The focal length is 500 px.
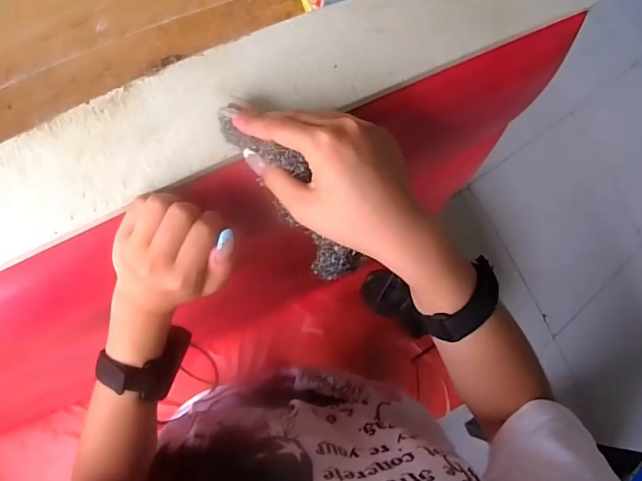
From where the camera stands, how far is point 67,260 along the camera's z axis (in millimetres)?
353

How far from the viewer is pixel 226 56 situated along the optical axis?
0.378 m

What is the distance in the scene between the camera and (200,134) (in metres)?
0.361

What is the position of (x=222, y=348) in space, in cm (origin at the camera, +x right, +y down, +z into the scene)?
(-18.9, 21.4, 95.9)

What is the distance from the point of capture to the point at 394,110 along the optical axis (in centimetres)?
41.2

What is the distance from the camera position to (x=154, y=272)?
32.5cm

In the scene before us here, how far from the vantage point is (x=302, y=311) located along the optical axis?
0.997 m

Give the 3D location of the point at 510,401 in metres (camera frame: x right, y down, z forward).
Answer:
(0.153, 0.130, 0.367)

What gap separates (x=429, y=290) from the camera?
13.27 inches

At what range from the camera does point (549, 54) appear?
1.604 feet

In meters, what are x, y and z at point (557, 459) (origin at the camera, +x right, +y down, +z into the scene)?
(0.168, 0.154, 0.299)

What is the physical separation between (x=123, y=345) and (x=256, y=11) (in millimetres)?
576

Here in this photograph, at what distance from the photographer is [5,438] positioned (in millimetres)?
820
